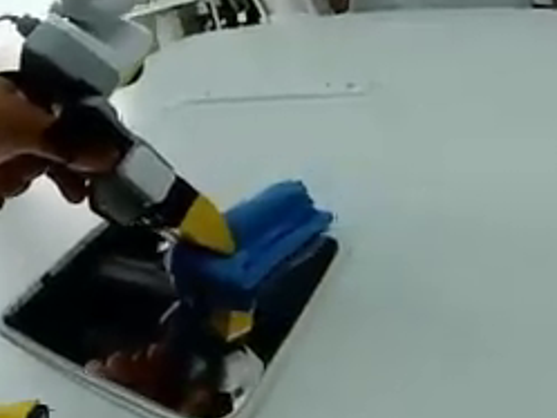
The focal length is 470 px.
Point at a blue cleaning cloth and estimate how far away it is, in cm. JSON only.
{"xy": [271, 224], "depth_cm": 31.0}
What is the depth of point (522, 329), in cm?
21.7
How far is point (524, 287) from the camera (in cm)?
24.2
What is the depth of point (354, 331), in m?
0.243
